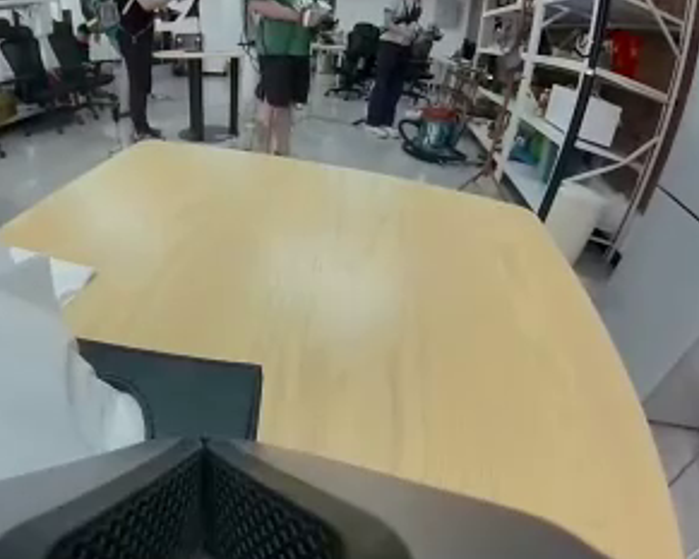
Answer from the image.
[request] How far is the spot at pixel (x=299, y=15) from me, looking through this camera? Answer in a sentence.
[reply] The spot at pixel (x=299, y=15) has a depth from the camera of 171.9cm.
[request] Estimate the camera's range to the spot at pixel (x=320, y=209). Answer in a sentence.
[reply] The z-distance from the camera to the spot at pixel (x=320, y=209) is 40.5cm.
[request] What's the range from the camera to the spot at pixel (x=407, y=197)? Answer in a sentence.
[reply] From where the picture was taken, the spot at pixel (x=407, y=197) is about 47.8cm away.
[request] How far back from the lens is the spot at pixel (x=104, y=332)? Answer in a sentence.
[reply] Measured from the camera, the spot at pixel (x=104, y=332) is 20.3cm away.
[request] How far back from the lens is the spot at pixel (x=433, y=207)? Answer in a sentence.
[reply] The range from the camera to the spot at pixel (x=433, y=207) is 47.1cm.
